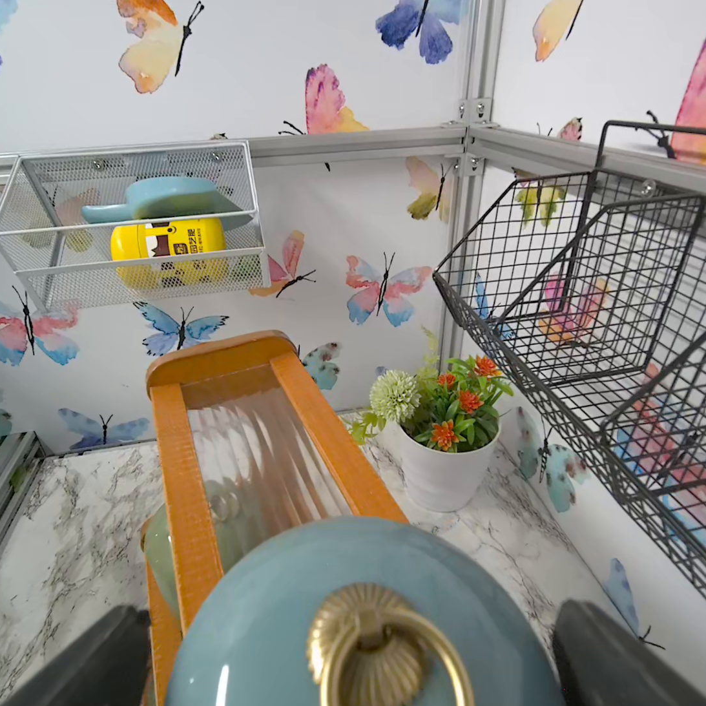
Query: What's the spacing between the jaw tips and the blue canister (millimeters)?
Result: I'd put it at 26 mm.
